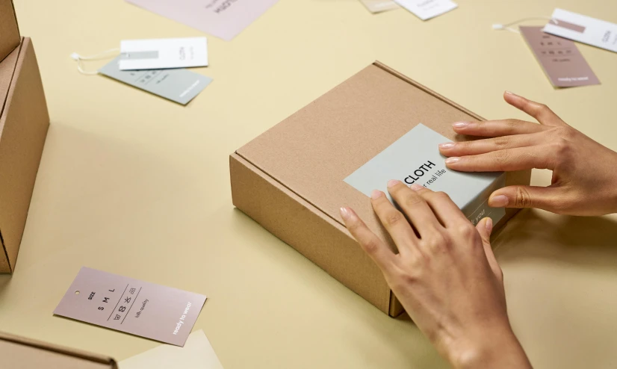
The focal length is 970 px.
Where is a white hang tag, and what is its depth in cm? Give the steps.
Position in the image: (163, 53)
Endpoints: (120, 55), (207, 51)
Apparent size = √((207 − 120)² + (55 − 51)²) = 87 px
Real size ≈ 8.0 cm
Distance = focal length × real size / apparent size = 970 × 8.0 / 87 = 89.2 cm
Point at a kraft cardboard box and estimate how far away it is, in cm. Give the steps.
Position in the image: (332, 165)
Endpoints: (240, 210), (480, 118)
Apparent size = √((480 − 240)² + (210 − 118)²) = 257 px
Real size ≈ 19.0 cm
Distance = focal length × real size / apparent size = 970 × 19.0 / 257 = 71.7 cm
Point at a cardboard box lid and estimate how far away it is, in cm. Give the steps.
Position in the image: (348, 138)
Endpoints: (267, 174), (435, 93)
Apparent size = √((435 − 267)² + (174 − 93)²) = 187 px
Real size ≈ 14.1 cm
Distance = focal length × real size / apparent size = 970 × 14.1 / 187 = 73.1 cm
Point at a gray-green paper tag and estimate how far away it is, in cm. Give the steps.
Position in the image: (160, 81)
Endpoints: (98, 69), (205, 87)
Apparent size = √((205 − 98)² + (87 − 69)²) = 109 px
Real size ≈ 9.6 cm
Distance = focal length × real size / apparent size = 970 × 9.6 / 109 = 85.4 cm
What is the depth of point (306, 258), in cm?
71.9
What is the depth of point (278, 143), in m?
0.72
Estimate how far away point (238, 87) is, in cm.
86.4
